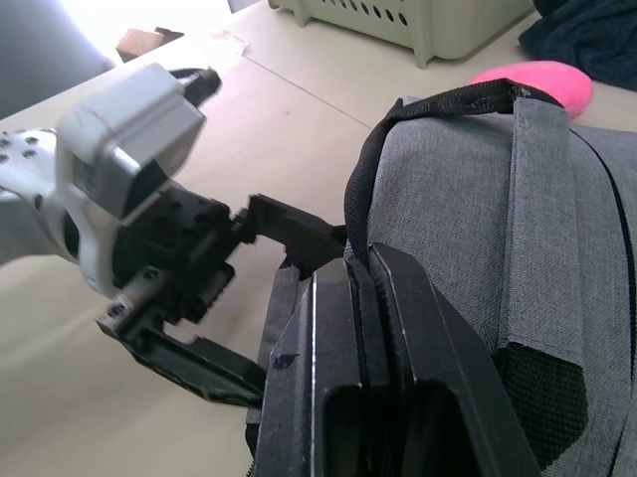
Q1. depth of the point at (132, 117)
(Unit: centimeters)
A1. 12.4 centimeters

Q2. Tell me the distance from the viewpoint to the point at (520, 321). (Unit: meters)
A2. 0.087 meters

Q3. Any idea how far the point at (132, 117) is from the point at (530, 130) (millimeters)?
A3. 127 millimeters

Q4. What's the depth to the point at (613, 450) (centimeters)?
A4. 9.6 centimeters

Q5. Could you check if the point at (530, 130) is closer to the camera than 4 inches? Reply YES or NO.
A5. NO

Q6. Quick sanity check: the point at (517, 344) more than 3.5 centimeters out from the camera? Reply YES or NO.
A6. YES

